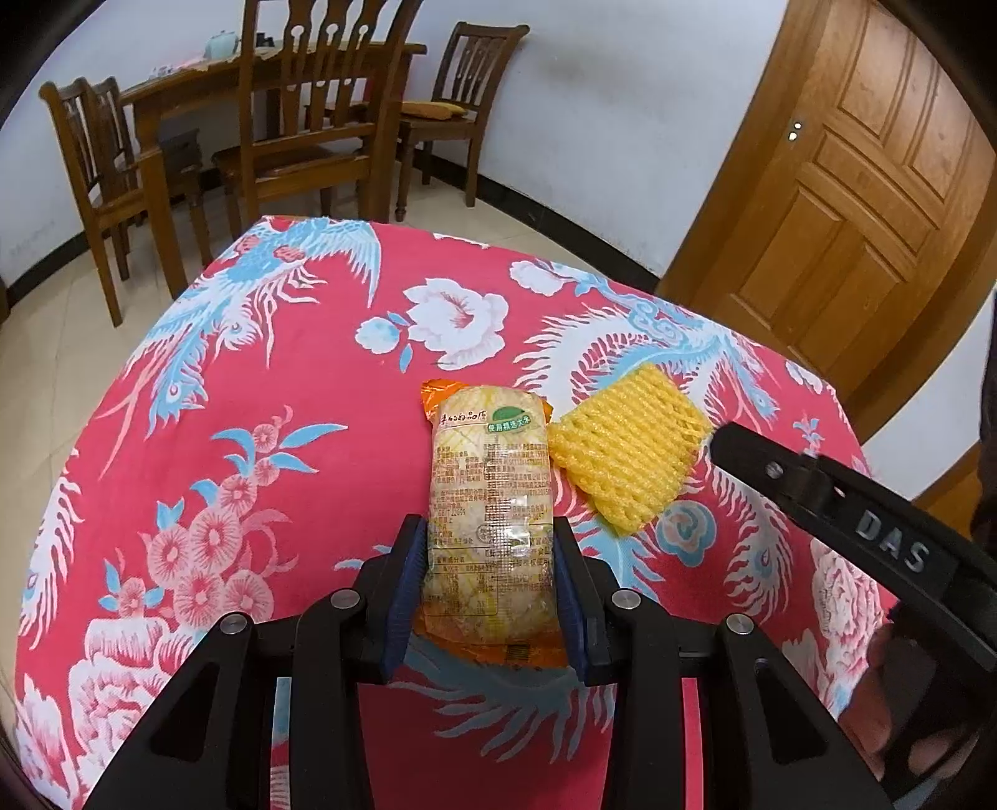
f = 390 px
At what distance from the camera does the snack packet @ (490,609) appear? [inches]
That's 4.0 inches.
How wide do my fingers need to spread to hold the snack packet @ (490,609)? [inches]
My estimate is 1.5 inches.
